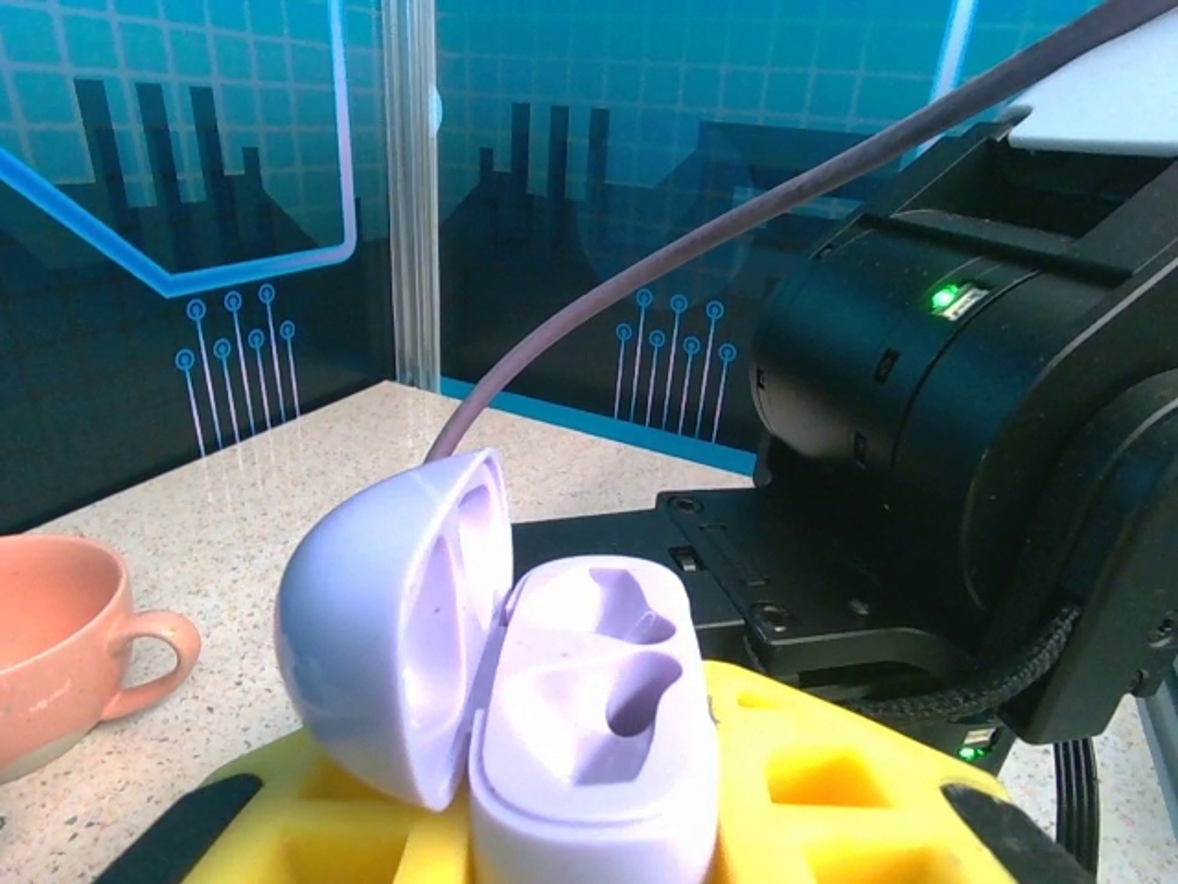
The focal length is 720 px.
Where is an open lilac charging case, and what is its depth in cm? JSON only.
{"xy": [589, 739], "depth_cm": 6.2}
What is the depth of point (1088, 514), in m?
0.10
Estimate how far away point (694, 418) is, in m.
0.74
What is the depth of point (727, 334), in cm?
69.1
